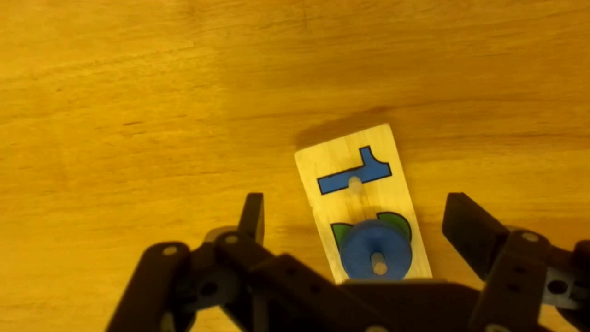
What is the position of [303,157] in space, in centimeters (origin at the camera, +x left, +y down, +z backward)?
(-0.4, -0.6, -18.7)

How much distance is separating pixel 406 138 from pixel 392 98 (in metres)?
0.023

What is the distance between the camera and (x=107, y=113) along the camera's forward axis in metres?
0.204

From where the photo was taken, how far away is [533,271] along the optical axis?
0.091 metres

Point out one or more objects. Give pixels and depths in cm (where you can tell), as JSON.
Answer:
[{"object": "stand", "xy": [331, 207], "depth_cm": 19.1}, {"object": "blue ring", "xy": [363, 245]}]

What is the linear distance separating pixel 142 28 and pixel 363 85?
12.9cm

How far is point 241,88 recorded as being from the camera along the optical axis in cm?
19.2

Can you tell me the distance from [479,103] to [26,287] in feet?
1.024

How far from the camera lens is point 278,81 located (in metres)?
0.189

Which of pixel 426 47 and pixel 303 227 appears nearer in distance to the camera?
pixel 426 47

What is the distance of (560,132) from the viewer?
0.585 ft

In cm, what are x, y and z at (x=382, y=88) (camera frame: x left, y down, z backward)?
(-4.7, -4.3, -18.4)

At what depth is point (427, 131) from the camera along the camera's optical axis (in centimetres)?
18.6

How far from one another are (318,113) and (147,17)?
0.361 ft

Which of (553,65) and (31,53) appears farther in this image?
(31,53)

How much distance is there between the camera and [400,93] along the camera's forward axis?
0.183 metres

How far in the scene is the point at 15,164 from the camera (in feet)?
0.713

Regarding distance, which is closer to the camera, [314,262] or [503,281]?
[503,281]
